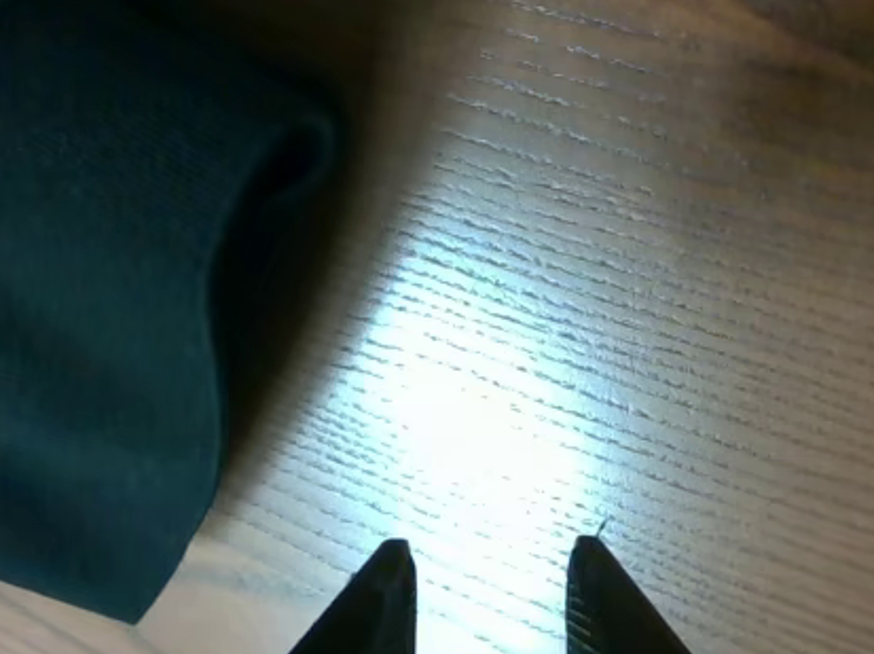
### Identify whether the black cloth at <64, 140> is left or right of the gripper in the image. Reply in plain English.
Left for the black cloth at <64, 140>.

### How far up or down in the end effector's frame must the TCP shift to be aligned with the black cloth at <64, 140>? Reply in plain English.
It's 4.9 cm up.

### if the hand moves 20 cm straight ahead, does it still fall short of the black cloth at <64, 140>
No.

